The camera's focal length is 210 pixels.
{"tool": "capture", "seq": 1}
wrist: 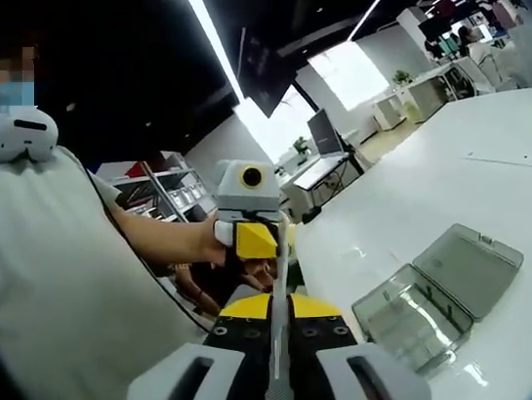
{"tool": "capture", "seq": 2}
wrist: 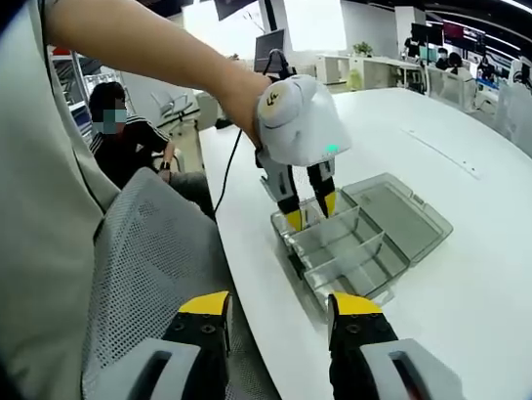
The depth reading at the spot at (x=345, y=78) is 12.6 feet.
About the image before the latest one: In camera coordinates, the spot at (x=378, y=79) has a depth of 13.2 feet.
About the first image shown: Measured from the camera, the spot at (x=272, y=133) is 14.8 feet away.
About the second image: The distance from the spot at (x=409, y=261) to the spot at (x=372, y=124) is 1.7 feet.
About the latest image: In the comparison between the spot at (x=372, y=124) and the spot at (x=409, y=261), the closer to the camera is the spot at (x=409, y=261).
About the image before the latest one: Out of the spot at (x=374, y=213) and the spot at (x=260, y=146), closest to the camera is the spot at (x=374, y=213).
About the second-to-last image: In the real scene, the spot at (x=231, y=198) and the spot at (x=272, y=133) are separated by 14.9 feet, point to point.
